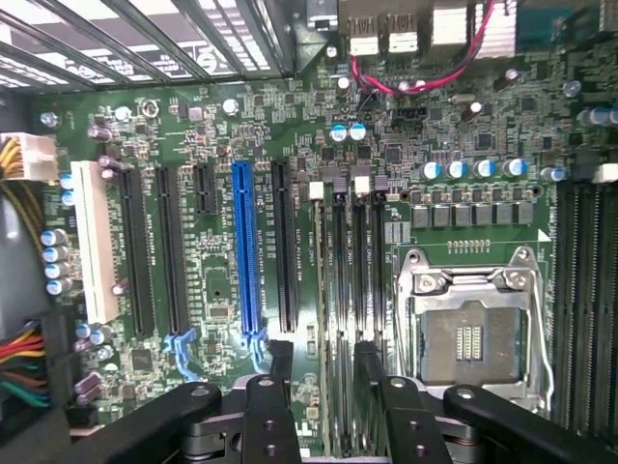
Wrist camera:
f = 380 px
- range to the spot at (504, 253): 198 mm
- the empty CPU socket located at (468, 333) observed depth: 202 mm
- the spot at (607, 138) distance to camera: 189 mm
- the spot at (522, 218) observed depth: 190 mm
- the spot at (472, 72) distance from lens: 185 mm
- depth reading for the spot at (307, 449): 217 mm
